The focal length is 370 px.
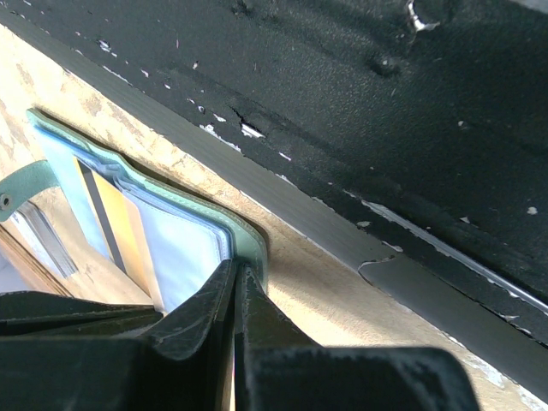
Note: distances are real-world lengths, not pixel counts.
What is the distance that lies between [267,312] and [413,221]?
0.135 feet

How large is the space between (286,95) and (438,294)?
67 millimetres

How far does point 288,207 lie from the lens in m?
0.118

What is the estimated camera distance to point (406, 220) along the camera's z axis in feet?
0.290

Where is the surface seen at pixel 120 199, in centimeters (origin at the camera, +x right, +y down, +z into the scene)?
(-7.1, -0.3, 16.7)

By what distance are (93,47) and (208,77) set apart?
0.175 feet

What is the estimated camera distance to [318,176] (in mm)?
97

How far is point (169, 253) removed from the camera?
168 millimetres

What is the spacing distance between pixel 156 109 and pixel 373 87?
8.5cm

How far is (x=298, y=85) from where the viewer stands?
84mm

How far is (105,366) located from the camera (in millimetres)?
31

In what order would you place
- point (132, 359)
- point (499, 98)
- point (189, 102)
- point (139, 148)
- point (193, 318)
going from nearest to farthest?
point (132, 359)
point (499, 98)
point (193, 318)
point (189, 102)
point (139, 148)

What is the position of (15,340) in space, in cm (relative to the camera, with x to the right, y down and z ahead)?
(-2.3, 1.2, 3.2)

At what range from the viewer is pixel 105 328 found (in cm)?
19.6

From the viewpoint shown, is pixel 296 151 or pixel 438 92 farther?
pixel 296 151

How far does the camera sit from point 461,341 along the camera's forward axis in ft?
0.348

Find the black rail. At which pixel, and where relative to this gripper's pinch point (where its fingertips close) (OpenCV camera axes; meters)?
(446,128), offset (0.047, -0.040, -0.077)

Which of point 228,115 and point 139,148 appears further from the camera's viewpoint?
point 139,148
